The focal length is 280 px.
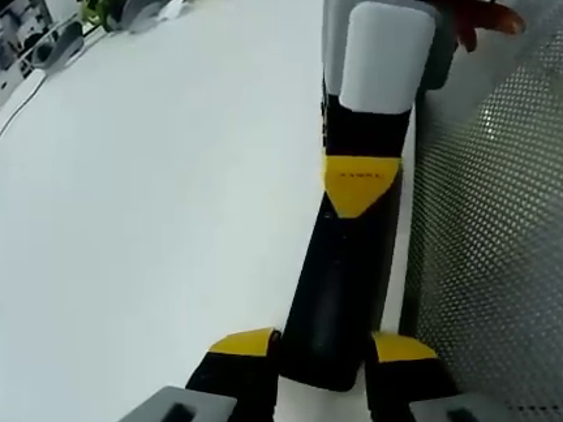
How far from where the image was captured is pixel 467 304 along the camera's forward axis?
0.100 m

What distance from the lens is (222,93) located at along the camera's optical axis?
23.0 cm

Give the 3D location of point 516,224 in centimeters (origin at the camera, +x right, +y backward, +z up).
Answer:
(10.0, -8.6, -0.8)

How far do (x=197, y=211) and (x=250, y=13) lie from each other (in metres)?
0.338

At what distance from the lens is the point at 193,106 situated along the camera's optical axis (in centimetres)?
22.8

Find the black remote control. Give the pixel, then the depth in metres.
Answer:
(336, 296), 0.115 metres

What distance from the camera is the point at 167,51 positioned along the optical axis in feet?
1.009

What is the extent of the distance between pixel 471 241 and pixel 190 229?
0.515 feet

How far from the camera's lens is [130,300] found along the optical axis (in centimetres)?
14.7

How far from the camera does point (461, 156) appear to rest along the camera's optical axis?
0.425ft

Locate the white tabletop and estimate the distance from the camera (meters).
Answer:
(128, 211), 0.179 meters

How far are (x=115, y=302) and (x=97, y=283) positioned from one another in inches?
0.94

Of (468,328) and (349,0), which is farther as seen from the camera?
(468,328)

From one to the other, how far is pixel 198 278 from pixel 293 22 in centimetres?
32.2

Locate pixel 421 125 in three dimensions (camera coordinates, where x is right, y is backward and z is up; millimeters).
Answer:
(101, -175, 62)

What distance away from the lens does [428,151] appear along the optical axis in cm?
15.9

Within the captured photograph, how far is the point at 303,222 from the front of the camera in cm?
15.6

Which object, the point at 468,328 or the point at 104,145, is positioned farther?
the point at 104,145

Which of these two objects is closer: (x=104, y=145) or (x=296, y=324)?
(x=296, y=324)
